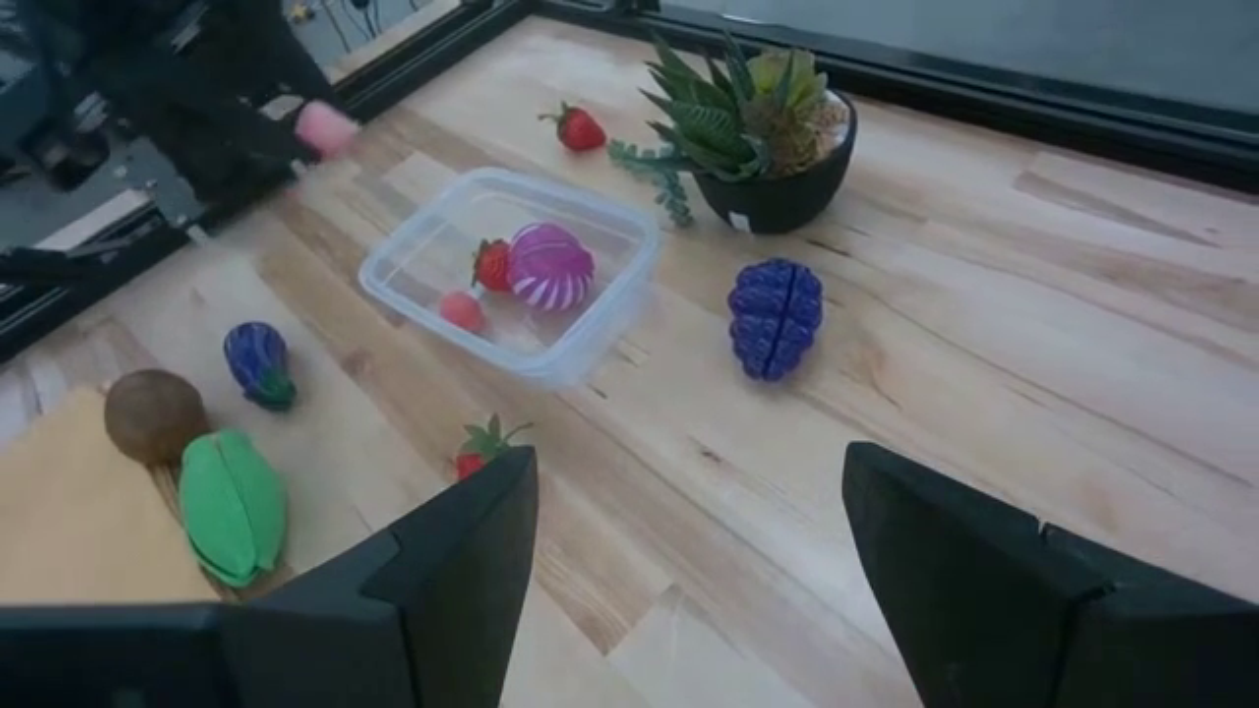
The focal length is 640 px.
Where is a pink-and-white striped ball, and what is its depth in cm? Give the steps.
Location: (547, 258)
Edges: (508, 266), (593, 266)
Apparent size = 593 − 508 = 85 px
Real size ≈ 5.1 cm
Distance from the camera = focal length × real size / apparent size = 640 × 5.1 / 85 = 38.4 cm
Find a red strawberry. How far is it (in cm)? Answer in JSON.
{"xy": [579, 130], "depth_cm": 50.2}
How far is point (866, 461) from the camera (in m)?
0.098
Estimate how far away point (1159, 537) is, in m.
0.254
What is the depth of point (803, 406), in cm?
32.8
